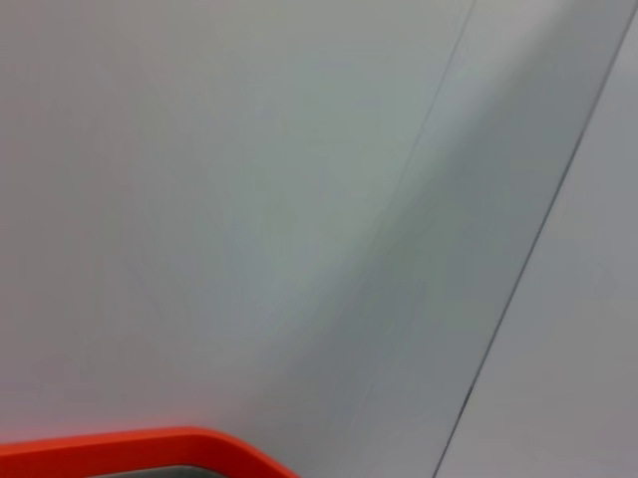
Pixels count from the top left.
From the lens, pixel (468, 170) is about 594 mm away.
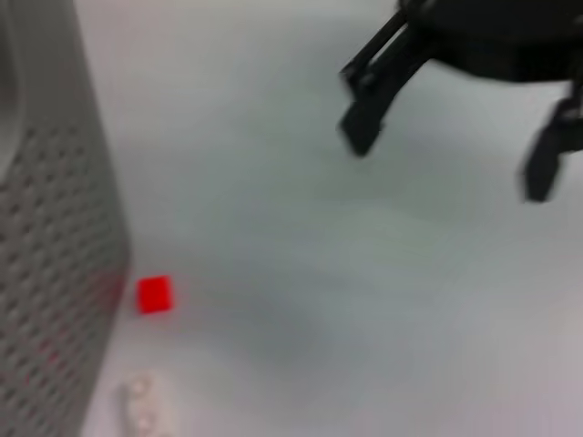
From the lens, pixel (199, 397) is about 264 mm away.
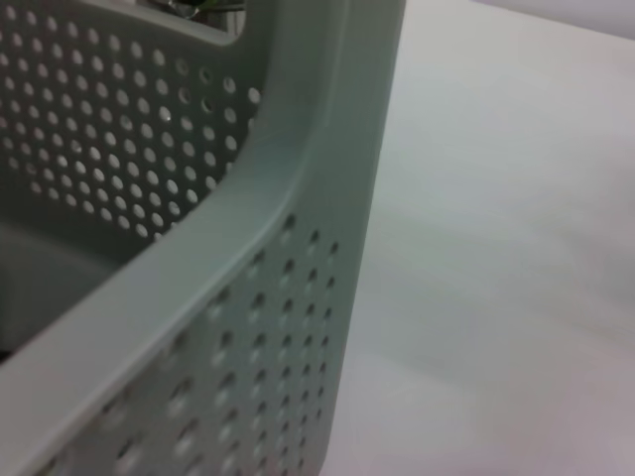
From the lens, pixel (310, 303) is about 131 mm away.
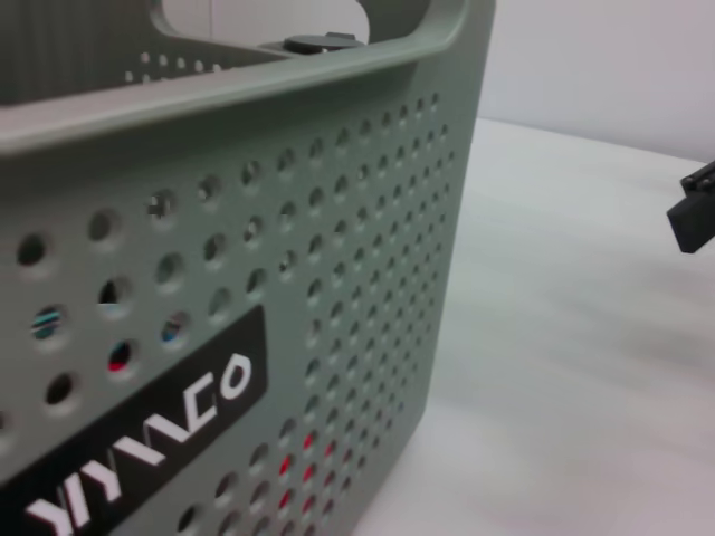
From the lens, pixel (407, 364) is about 222 mm away.
